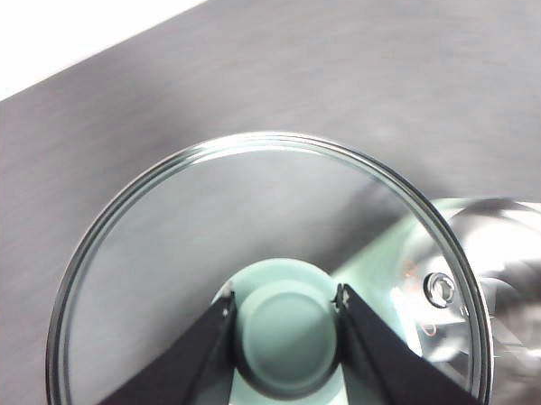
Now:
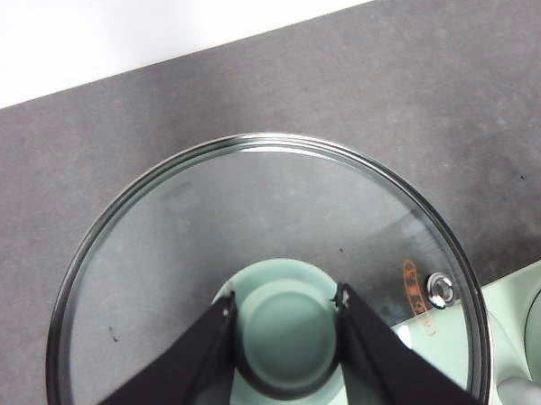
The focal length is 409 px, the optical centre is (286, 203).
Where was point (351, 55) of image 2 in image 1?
[185, 66]
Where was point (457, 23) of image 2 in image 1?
[288, 14]
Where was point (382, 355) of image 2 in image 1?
on the gripper
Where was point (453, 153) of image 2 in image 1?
hidden
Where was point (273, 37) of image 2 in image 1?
[98, 62]
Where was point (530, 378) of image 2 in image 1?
hidden
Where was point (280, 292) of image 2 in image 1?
moved
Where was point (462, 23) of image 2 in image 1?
[293, 14]
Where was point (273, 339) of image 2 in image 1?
moved
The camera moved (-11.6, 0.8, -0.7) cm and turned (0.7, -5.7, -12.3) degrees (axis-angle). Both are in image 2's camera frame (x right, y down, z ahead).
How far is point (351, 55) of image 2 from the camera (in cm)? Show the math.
Same point in image 1: (185, 66)
Lens distortion: small
Without the rotation = (185, 66) rotated by (-0.7, 5.7, 12.3) degrees = (257, 60)
Shift in x = 257 − 351 = -94 px
Pixels from centre = 257 − 286 = -29 px
Depth = (focal length × move right − pixels from centre × move ahead) / shift = (409 × (-11.6) − (-29) × (-0.7)) / (-94) = (-4744.4 − 20.3) / (-94) = -4764.7 / (-94) = 50.7 cm
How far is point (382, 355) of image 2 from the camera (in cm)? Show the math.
Same point in image 1: it moves with the camera, so can't triangulate
Depth by eye ≈ 8.3 cm
